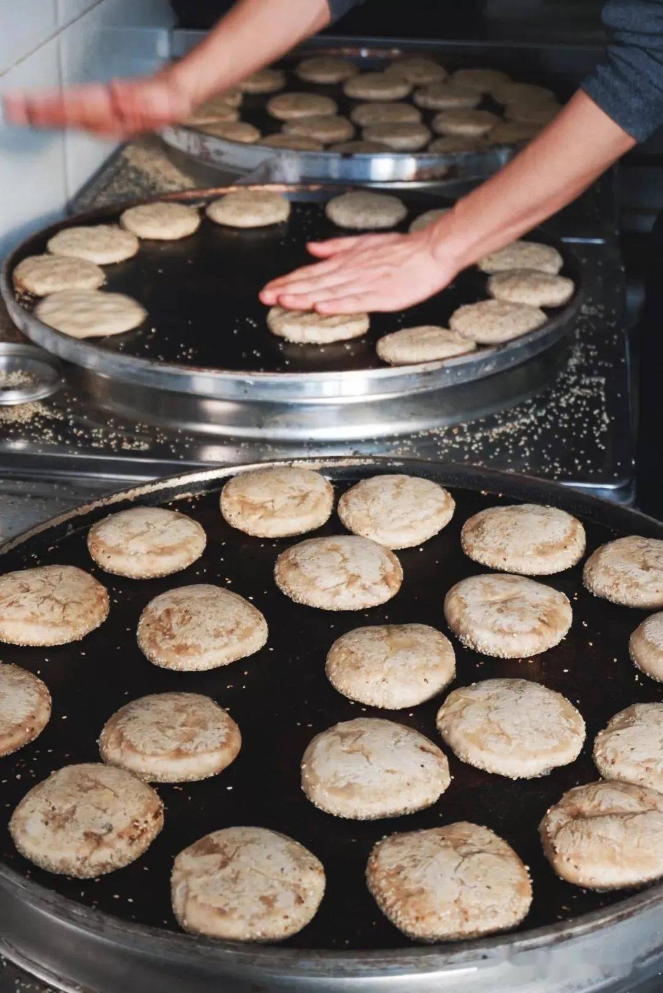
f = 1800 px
Query: I'd like to know the distance between the large round baking pan at (x=334, y=160) and the round pastry at (x=450, y=883). (in m) Format: JSON
Result: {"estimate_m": 1.13}
Query: Is the round pastry at (x=450, y=883) farther from the camera than the large round baking pan at (x=334, y=160), or is it the other way around? Format: JSON
Result: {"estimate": "large round baking pan"}
Query: How much distance separates the camera from point (x=8, y=151) in m? Format: JSON
Result: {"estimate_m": 1.89}
Query: Give me the range from the camera to point (x=538, y=17). (in m) Format: JSON
Result: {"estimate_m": 2.49}
